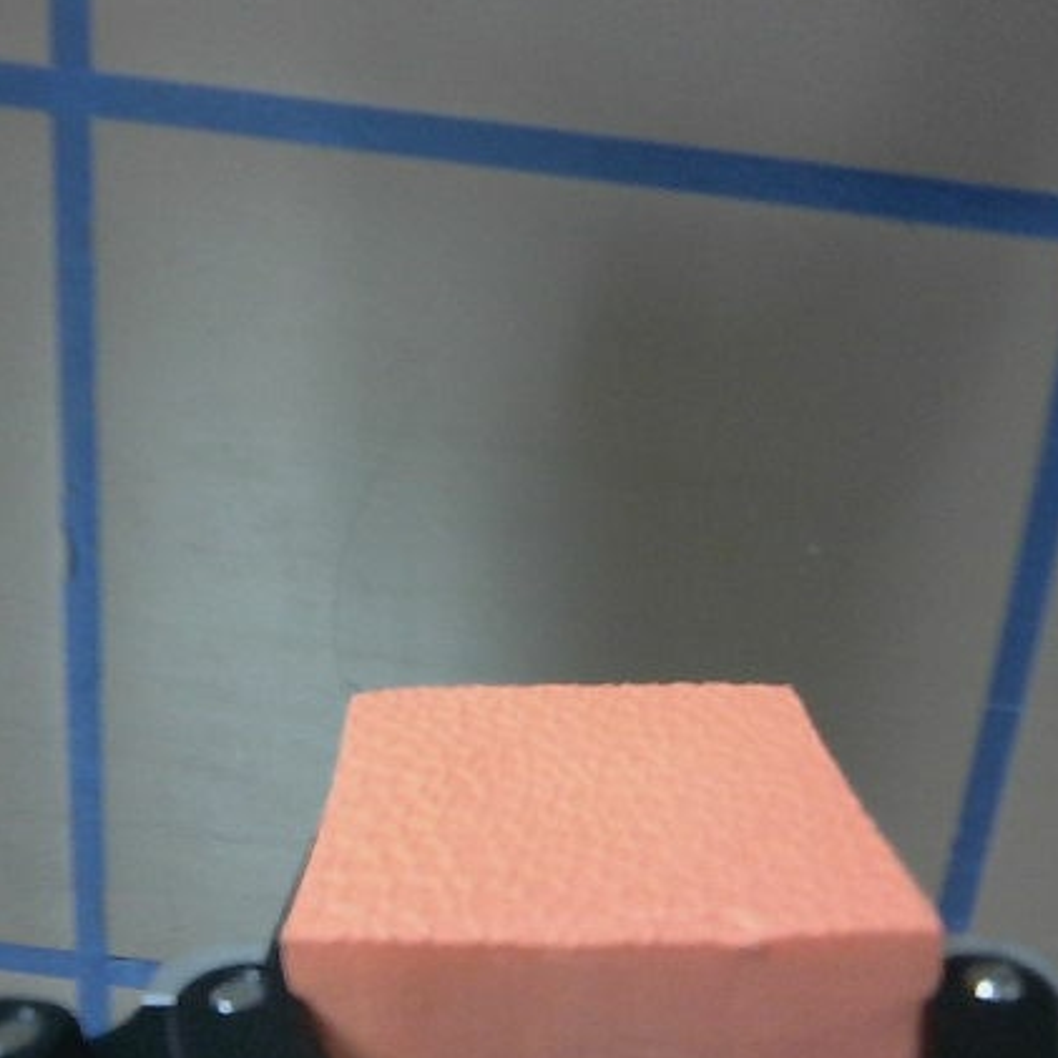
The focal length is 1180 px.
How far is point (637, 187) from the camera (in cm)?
26.8
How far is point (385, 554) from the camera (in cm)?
29.7
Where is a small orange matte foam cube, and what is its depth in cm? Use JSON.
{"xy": [609, 941], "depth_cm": 11.5}
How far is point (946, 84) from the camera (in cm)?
25.8
